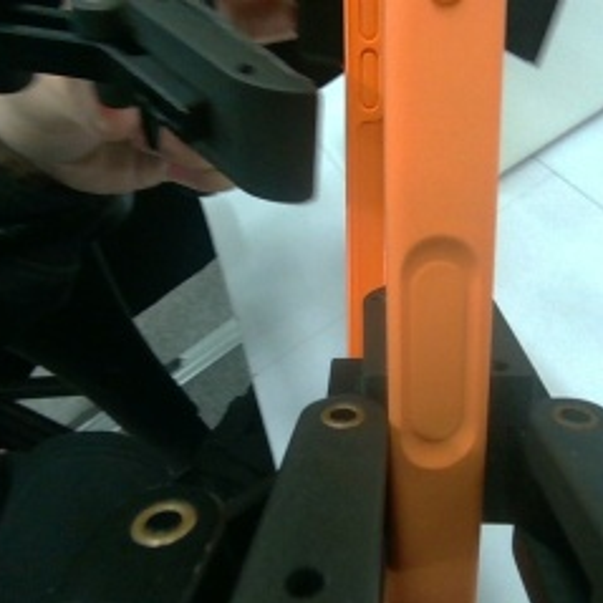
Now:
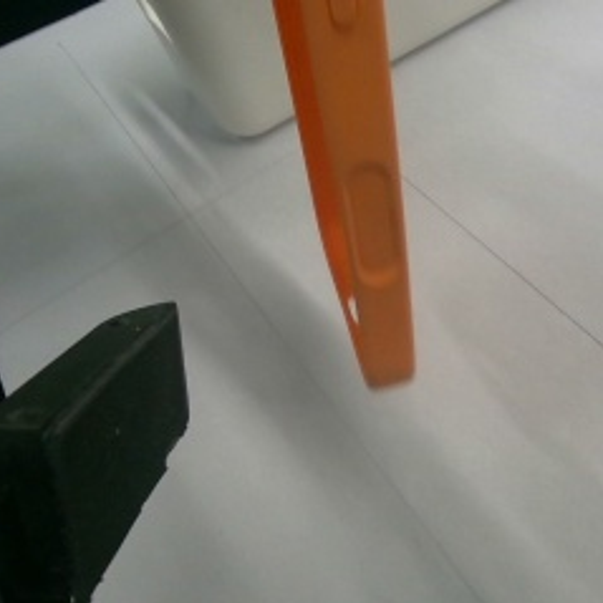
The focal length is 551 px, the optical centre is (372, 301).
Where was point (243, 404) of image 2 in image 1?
hidden
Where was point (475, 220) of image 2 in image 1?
out of view
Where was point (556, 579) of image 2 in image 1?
out of view
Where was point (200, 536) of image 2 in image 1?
hidden
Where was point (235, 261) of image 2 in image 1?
hidden
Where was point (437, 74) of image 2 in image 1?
out of view
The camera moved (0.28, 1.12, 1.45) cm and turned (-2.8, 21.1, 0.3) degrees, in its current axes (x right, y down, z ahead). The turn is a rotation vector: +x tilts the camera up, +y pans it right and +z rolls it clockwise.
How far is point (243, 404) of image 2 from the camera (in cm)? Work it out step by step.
In image 1: hidden, so can't triangulate
Depth ≈ 21.3 cm
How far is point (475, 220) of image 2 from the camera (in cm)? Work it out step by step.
In image 1: out of view, so can't triangulate
Depth ≈ 24.4 cm
